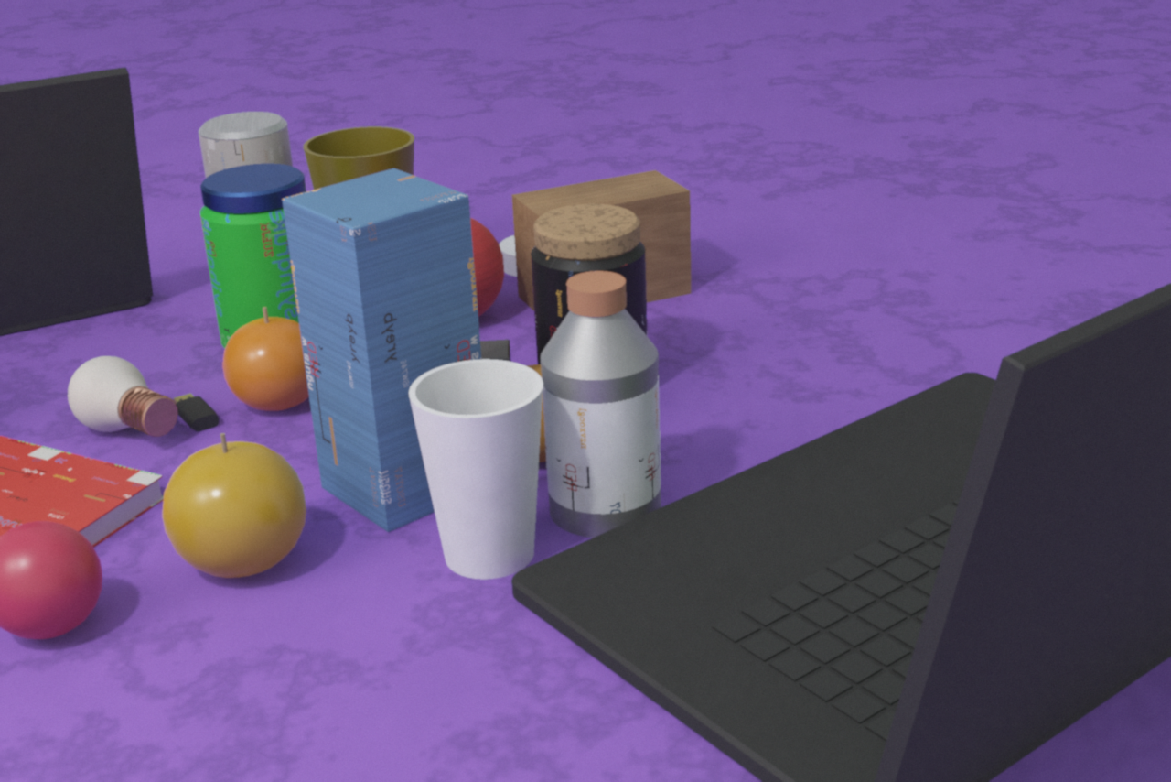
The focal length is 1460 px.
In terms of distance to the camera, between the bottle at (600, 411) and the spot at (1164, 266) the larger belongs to the spot at (1164, 266).
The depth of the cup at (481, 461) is 70.5 cm.
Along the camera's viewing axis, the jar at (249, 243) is 95.6 cm out.
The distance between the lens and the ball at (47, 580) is 68.2 cm.
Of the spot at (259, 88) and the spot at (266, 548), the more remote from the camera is the spot at (259, 88).
